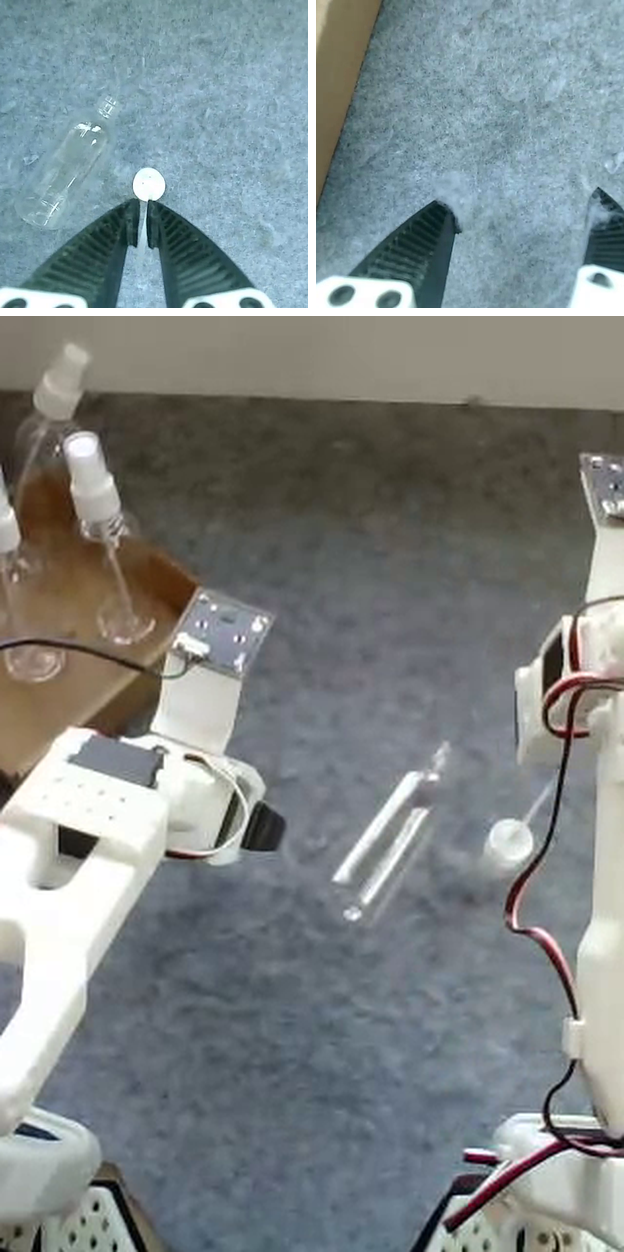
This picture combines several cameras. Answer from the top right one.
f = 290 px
The worktop at (529, 96) lies at roughly one hundred forty millimetres from the camera.
The spot at pixel (553, 232) appears at a camera distance of one hundred forty-four millimetres.
The spot at pixel (594, 64) is at a depth of one hundred thirty-six millimetres.
Measured from the camera, the spot at pixel (400, 190) is one hundred fifty millimetres away.
The spot at pixel (563, 171) has a depth from the camera of one hundred forty-one millimetres.
